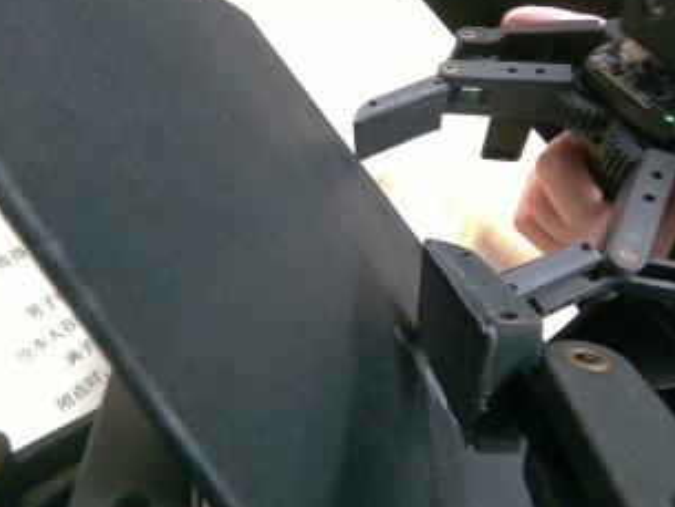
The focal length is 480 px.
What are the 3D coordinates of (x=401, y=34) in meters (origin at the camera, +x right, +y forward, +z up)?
(0.049, 0.379, 0.171)

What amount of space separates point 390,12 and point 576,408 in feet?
1.267

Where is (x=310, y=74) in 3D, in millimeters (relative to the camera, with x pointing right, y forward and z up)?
(-15, 267, 100)

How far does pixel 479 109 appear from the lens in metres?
0.202

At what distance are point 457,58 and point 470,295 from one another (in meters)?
0.168

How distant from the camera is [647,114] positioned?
175mm

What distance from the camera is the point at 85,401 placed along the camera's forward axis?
0.122 meters

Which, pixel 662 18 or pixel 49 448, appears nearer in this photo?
pixel 49 448

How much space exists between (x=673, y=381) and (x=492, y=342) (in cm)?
38.2

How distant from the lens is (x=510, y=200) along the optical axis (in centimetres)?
35.6

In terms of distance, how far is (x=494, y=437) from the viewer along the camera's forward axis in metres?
0.080

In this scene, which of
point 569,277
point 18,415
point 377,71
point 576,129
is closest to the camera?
point 18,415

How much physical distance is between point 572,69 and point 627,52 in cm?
2.3

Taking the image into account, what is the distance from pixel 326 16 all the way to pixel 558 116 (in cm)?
17.7

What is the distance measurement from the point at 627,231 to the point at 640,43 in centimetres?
8.1

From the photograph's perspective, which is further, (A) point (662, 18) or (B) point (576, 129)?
(B) point (576, 129)

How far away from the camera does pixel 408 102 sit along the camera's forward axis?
19.3 centimetres

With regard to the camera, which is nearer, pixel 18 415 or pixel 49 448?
pixel 49 448

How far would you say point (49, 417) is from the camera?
0.377 ft

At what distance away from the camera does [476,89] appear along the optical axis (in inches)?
7.77

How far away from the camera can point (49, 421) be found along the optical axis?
0.114m

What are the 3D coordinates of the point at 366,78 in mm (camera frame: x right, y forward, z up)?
(18, 306, 111)

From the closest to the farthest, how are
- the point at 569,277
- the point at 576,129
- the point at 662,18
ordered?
the point at 569,277
the point at 662,18
the point at 576,129
